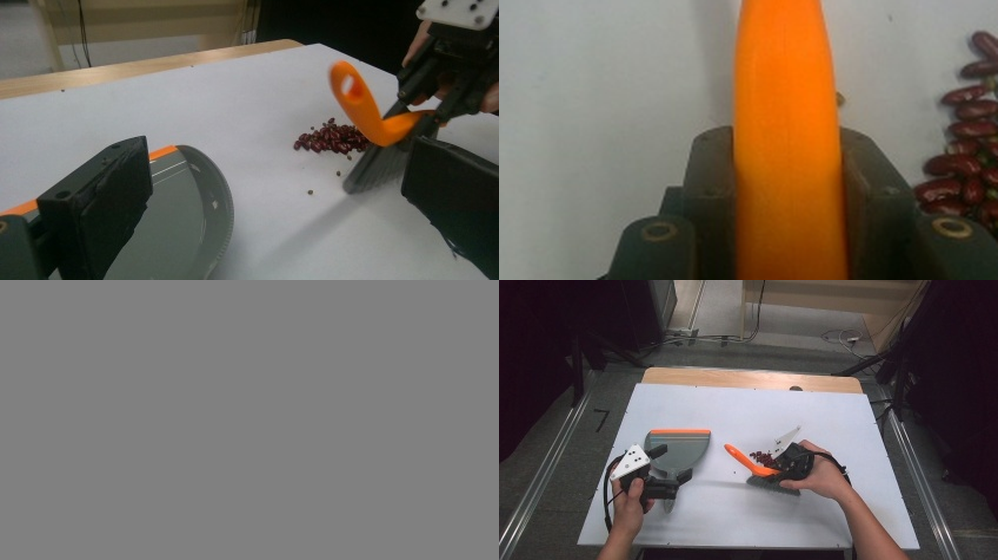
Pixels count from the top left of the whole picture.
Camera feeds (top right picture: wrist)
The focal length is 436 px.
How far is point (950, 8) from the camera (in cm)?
16.1
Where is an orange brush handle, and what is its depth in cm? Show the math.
Position in the image: (790, 189)
Edge pixels: (736, 168), (842, 167)
Size in pixels = √((842 - 736)² + (168 - 167)²) = 106 px
Actual size ≈ 2.1 cm
Distance = focal length · actual size / size in pixels = 436 · 2.1 / 106 = 8.6 cm
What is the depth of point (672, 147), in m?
0.160
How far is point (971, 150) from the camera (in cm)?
14.6
